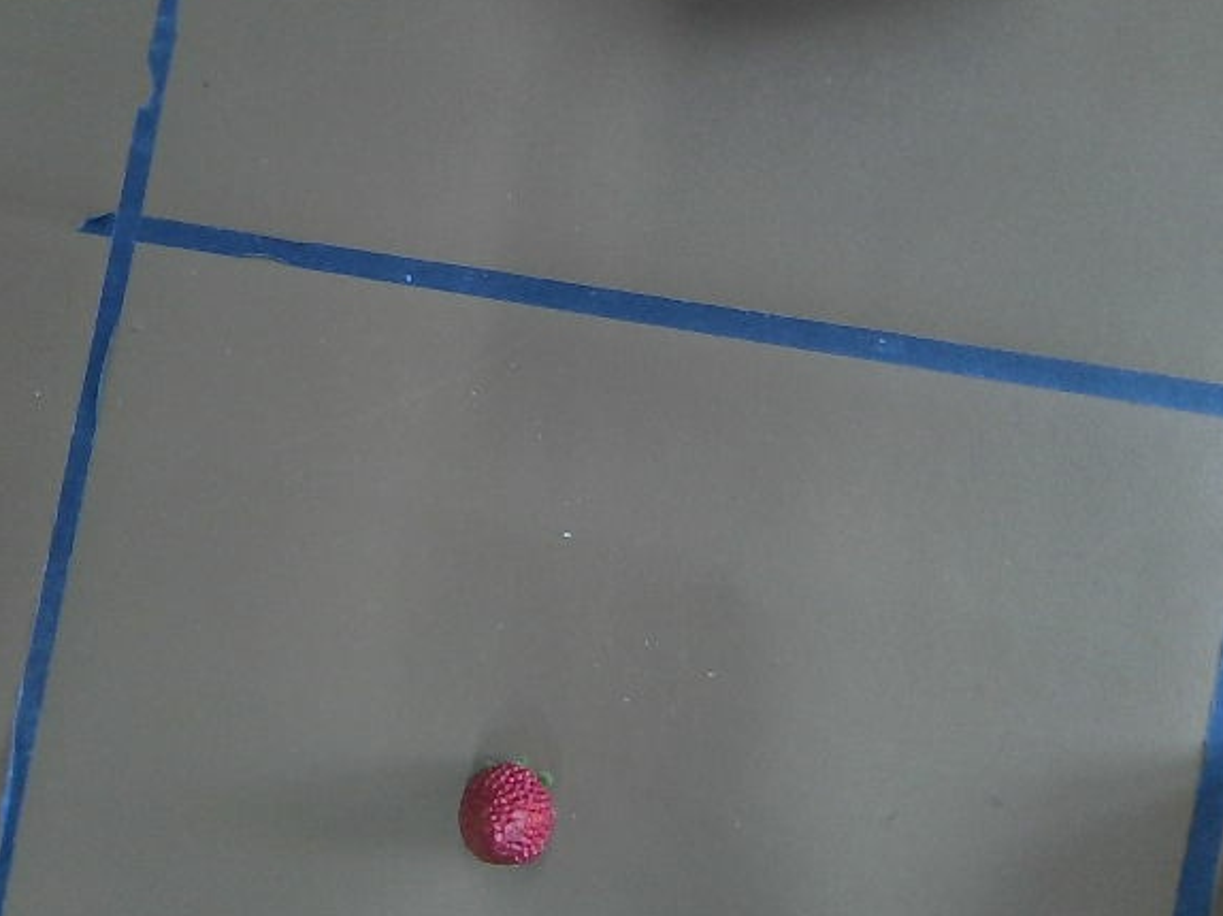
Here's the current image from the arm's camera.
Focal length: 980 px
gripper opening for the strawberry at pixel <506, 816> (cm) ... 3
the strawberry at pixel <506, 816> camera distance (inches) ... 12
